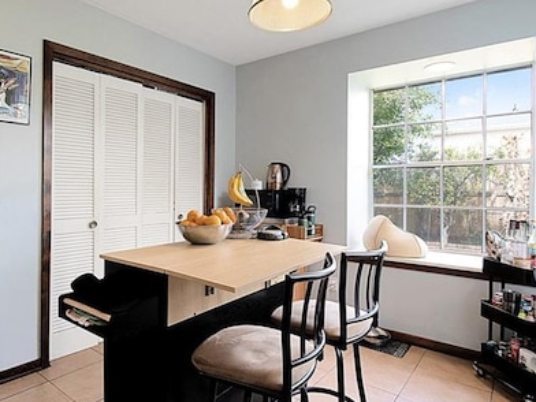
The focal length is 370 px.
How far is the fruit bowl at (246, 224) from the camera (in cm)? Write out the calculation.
Endpoints: (229, 237), (267, 210)
Actual size ≈ 26.1 cm
Size in pixels = √((267 − 229)² + (237 − 210)²) = 47 px
Distance = focal length × actual size ÷ size in pixels = 370 × 26.1 ÷ 47 = 205.5 cm
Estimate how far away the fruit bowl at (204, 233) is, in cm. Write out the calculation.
Endpoints: (180, 232), (231, 231)
Actual size ≈ 24.7 cm
Size in pixels = √((231 − 180)² + (232 − 231)²) = 51 px
Distance = focal length × actual size ÷ size in pixels = 370 × 24.7 ÷ 51 = 179.2 cm
